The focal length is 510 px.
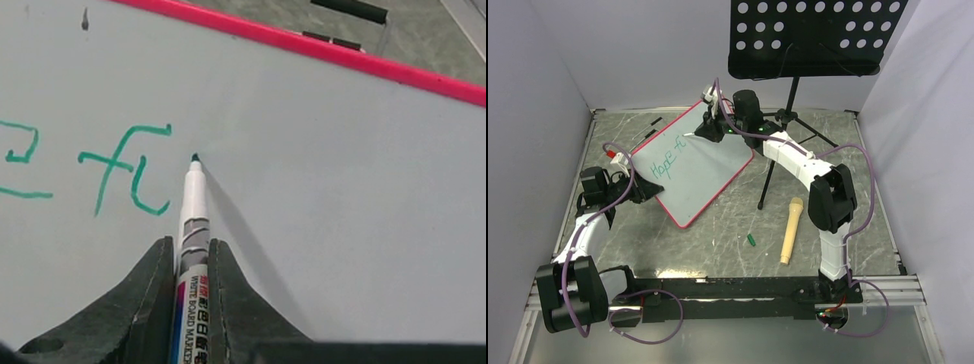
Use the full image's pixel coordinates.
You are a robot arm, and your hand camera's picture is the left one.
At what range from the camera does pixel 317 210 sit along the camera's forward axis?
0.631ft

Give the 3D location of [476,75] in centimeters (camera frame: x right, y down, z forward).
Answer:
(20.7, -9.4, 46.6)

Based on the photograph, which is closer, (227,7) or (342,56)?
(342,56)

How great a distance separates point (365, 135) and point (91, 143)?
108 mm

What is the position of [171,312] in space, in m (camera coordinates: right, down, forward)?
(-0.018, 0.034, 0.130)

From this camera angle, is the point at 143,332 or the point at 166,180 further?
the point at 166,180

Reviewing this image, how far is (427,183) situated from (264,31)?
3.01 inches

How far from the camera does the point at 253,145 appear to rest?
7.44 inches

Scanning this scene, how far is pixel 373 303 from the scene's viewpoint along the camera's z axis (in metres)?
0.20

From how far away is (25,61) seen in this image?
19.8 cm

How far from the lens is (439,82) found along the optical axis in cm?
17.0

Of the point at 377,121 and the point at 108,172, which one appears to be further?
the point at 108,172

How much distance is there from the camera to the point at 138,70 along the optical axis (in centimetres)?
18.8

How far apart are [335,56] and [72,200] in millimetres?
126

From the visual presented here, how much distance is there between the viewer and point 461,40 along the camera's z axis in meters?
0.48

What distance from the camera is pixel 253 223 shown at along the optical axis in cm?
20.2

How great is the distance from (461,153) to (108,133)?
131mm
